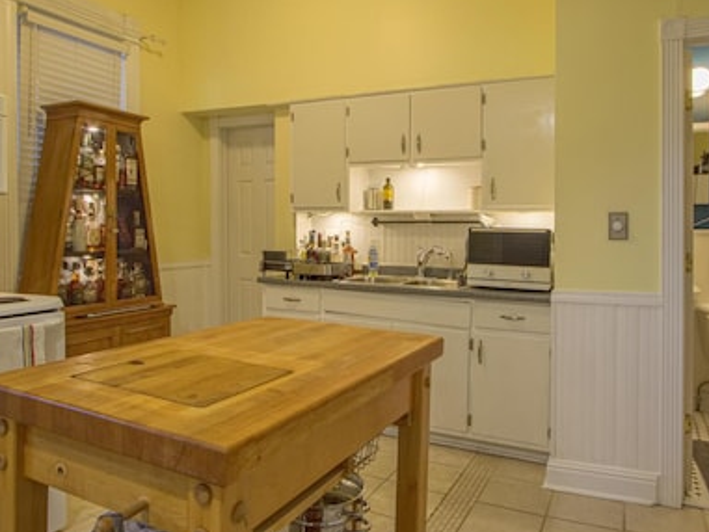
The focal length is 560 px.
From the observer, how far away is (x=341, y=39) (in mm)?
3958

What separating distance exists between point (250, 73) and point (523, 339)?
2.82 m

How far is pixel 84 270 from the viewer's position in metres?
3.42

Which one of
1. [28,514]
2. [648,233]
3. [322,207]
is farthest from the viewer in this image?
[322,207]

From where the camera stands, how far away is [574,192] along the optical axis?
110 inches

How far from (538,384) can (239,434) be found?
2502 millimetres

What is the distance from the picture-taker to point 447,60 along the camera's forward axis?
363 centimetres

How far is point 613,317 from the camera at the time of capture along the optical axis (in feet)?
8.94

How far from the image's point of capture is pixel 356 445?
4.24 ft

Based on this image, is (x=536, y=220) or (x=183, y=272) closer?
(x=536, y=220)

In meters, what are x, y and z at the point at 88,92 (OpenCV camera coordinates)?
(-1.81, -1.19, 3.78)

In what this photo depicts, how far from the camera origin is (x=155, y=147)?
430 centimetres

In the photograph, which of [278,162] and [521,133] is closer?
[521,133]

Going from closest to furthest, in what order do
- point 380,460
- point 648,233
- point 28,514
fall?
point 28,514 < point 648,233 < point 380,460

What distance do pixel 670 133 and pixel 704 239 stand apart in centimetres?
175

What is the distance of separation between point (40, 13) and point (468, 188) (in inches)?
115

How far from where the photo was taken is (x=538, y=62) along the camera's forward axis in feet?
11.1

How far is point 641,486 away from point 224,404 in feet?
7.96

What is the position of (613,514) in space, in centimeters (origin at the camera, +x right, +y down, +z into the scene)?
(117, 112, 259)

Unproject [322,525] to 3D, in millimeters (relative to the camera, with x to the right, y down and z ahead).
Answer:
(-87, 709, 1577)

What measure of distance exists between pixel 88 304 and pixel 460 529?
244 centimetres

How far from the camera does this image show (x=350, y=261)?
4080 millimetres

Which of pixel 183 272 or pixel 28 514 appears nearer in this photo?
pixel 28 514
